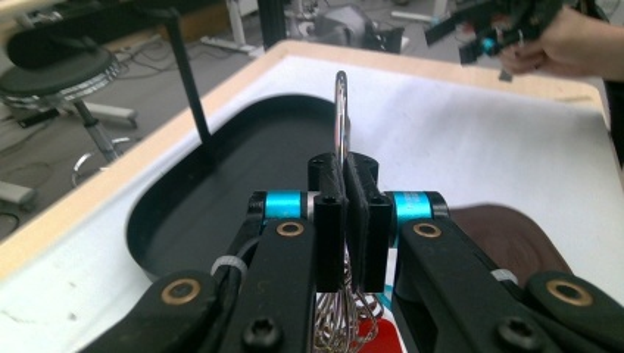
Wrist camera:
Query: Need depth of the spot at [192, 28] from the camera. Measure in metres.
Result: About 2.320 metres from the camera.
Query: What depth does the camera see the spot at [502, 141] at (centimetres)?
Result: The depth is 39.9 centimetres.
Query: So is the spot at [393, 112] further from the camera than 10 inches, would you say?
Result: yes
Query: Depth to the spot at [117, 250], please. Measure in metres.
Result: It's 0.305 metres away.
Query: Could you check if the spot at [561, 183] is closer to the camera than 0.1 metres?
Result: no
